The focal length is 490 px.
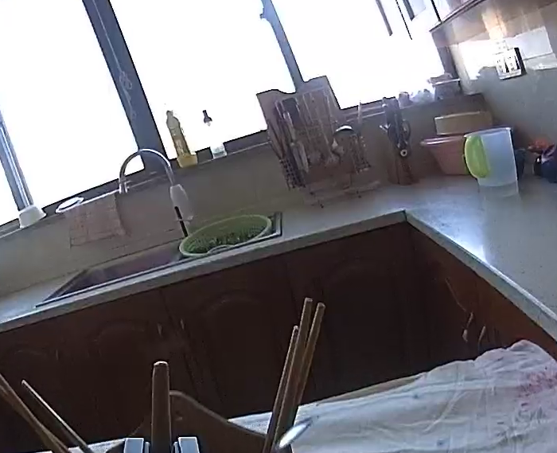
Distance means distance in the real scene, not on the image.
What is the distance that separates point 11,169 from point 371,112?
156.6 centimetres

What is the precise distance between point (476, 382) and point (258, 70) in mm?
1674

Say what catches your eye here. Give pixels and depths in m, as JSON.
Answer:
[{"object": "wooden utensil holder", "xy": [224, 424], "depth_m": 0.294}]

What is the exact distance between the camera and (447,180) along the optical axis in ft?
5.132

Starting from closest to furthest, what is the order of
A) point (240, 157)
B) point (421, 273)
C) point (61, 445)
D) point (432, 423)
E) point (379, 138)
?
point (61, 445)
point (432, 423)
point (421, 273)
point (379, 138)
point (240, 157)

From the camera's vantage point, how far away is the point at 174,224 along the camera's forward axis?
6.018 ft

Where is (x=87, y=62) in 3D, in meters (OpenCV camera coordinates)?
(-0.782, -0.748, 1.952)

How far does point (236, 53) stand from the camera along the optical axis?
1.944 m

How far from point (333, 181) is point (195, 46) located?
0.832m

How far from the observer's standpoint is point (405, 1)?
1446 millimetres

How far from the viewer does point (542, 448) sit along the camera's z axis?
15.20 inches

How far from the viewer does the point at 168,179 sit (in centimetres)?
180.6

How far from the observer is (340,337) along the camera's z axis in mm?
1356

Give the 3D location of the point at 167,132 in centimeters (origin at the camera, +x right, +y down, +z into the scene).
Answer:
(-43.4, -39.0, 194.6)

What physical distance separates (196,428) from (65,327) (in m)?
1.224

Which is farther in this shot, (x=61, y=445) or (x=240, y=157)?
(x=240, y=157)

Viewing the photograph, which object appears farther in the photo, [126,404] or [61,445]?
[126,404]

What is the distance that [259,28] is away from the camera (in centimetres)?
192.9
